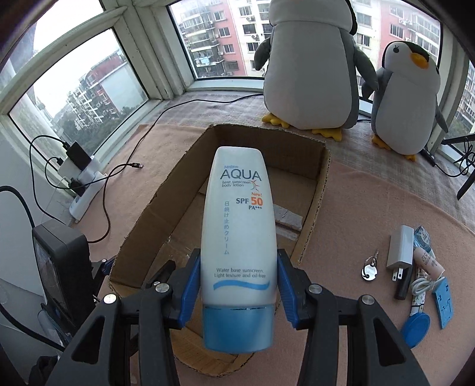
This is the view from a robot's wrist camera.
The white tube near (238, 236): how wide?

4.6 cm.

